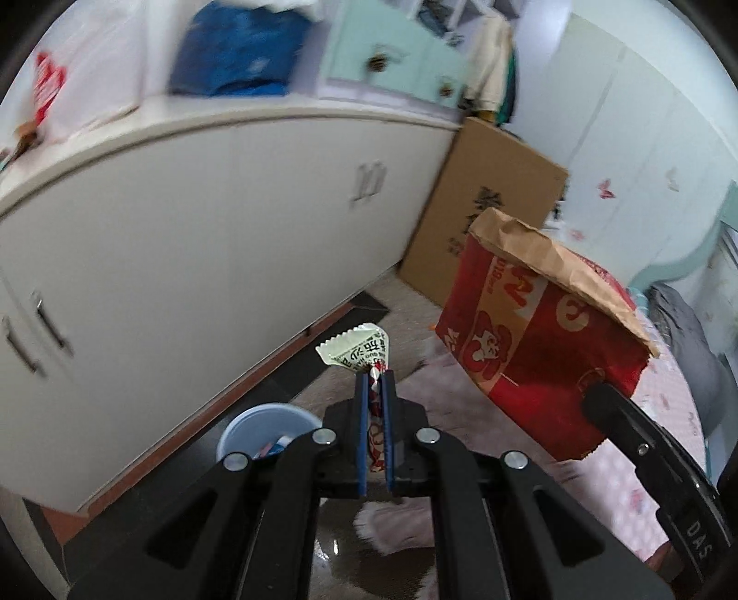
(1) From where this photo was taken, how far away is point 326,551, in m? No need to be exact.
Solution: 0.55 meters
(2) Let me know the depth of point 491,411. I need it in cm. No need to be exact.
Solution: 25 centimeters
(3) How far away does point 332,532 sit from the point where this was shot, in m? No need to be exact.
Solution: 0.60 meters
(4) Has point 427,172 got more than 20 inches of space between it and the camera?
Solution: yes
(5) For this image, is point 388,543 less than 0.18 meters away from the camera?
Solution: no
